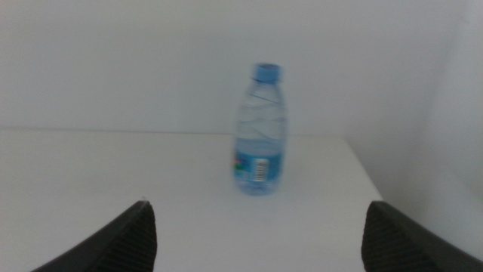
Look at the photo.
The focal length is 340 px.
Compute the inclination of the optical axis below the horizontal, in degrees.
about 26°

